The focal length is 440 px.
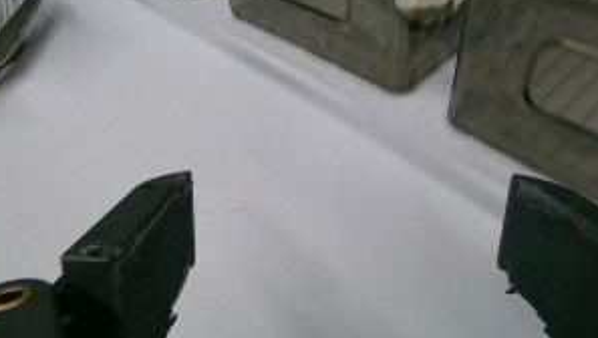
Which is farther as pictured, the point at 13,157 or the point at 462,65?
the point at 13,157

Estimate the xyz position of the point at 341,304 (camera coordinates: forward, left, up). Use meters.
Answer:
(0.158, -0.015, -0.049)

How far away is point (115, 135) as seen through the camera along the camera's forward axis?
0.773ft

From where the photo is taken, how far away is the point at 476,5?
0.162 metres

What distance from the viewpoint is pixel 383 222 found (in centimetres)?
17.9

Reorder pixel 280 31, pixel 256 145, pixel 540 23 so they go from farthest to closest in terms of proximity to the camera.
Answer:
pixel 280 31
pixel 256 145
pixel 540 23

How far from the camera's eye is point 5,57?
0.276 m

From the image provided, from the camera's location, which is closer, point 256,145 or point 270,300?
point 270,300

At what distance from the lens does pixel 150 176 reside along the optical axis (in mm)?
213

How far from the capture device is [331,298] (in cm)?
16.0

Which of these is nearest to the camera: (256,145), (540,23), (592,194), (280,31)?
(540,23)

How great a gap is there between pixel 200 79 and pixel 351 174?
11.7 centimetres

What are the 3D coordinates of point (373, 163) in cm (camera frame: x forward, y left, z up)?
(20.0, -3.4, 0.2)

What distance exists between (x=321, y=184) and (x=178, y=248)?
0.116 metres

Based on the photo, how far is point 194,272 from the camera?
0.574 feet

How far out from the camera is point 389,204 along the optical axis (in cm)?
18.4

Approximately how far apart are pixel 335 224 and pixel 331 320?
0.041 meters

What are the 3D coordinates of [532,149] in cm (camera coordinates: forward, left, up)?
(18.0, -9.7, 0.8)

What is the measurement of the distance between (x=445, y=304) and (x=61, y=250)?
159mm

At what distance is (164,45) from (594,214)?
0.895 feet

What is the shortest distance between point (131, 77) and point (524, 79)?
0.716 feet

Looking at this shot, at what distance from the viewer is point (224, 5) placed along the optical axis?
1.038 feet
